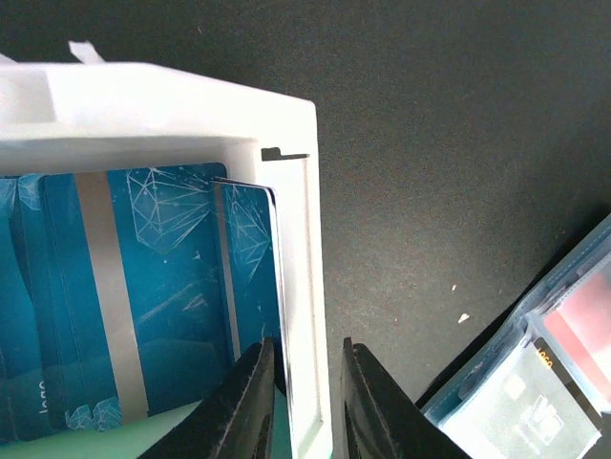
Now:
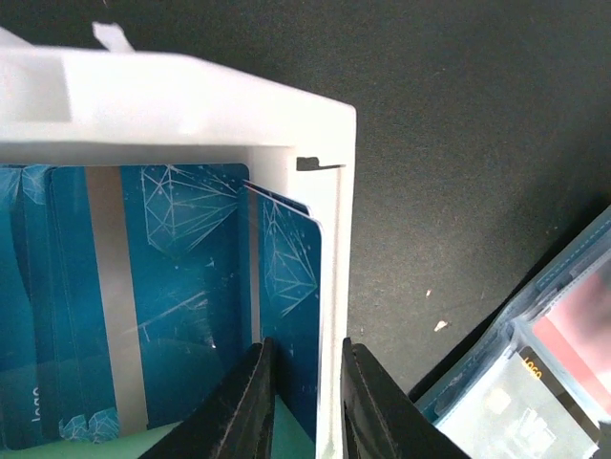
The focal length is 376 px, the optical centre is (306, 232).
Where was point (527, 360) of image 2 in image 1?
[540, 349]
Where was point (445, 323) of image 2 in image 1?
[467, 316]
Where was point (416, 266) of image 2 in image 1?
[444, 263]
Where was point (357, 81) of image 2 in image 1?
[401, 100]
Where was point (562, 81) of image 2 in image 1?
[570, 105]
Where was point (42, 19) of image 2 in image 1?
[148, 42]
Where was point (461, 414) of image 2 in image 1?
[482, 399]
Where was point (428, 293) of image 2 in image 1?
[453, 287]
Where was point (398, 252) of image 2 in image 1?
[429, 250]
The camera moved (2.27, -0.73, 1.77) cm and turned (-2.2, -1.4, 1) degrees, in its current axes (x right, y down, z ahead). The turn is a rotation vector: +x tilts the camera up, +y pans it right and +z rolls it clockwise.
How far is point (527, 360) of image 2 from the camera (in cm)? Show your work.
In image 1: (540, 349)
Lens distortion: small
Corrected for the turn = (540, 349) rotated by (2.2, 1.4, -1) degrees = (552, 331)
Parallax in y = 331 - 360 = -29 px
Pixels from centre = 331 - 232 = 99 px
Depth = (focal length * move down - pixels from centre * move ahead) / parallax = (376 * (-0.73) - 99 * 1.77) / (-29) = (-274.48 - 175.23) / (-29) = -449.71 / (-29) = 15.5 cm
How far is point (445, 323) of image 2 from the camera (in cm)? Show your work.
In image 1: (467, 316)
Lens distortion: small
Corrected for the turn = (467, 316) rotated by (2.2, 1.4, -1) degrees = (478, 299)
Parallax in x = 478 - 445 = 33 px
Pixels from centre = 478 - 306 = 172 px
Depth = (focal length * move right - pixels from centre * move ahead) / parallax = (376 * 2.27 - 172 * 1.77) / 33 = (853.52 - 304.44) / 33 = 549.08 / 33 = 16.6 cm
